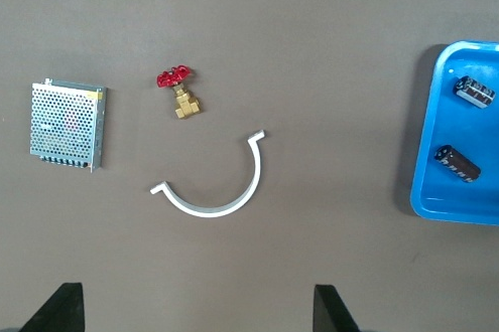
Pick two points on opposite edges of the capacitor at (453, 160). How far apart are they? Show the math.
Actual span ≈ 7.2 cm
Edges: (438, 148), (477, 178)
Span in pixels = √((477 − 438)² + (178 − 148)²) = 49 px
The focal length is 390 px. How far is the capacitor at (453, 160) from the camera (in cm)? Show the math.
Distance from the camera = focal length × actual span ÷ span in pixels = 390 × 7.2 ÷ 49 = 57.3 cm
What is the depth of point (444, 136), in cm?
59.3
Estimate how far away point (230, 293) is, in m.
0.670
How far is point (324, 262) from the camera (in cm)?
64.9
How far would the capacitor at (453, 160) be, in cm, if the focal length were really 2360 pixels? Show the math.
Distance from the camera = focal length × actual span ÷ span in pixels = 2360 × 7.2 ÷ 49 = 346.8 cm
